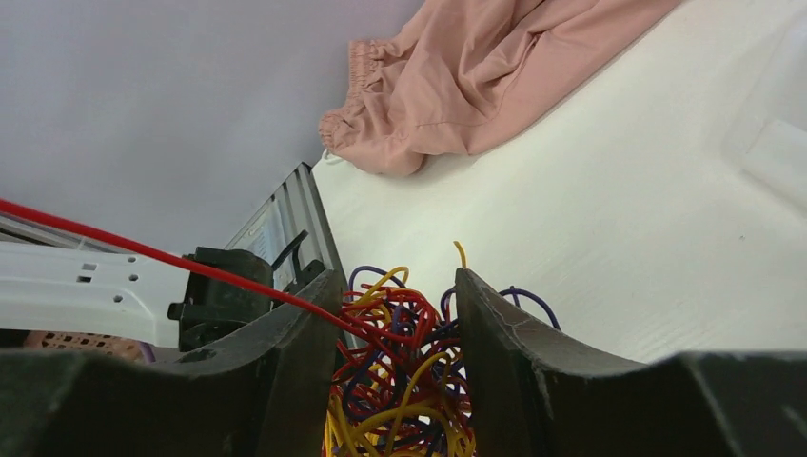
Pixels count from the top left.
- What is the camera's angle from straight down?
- 49°
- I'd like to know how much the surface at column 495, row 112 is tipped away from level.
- 14°
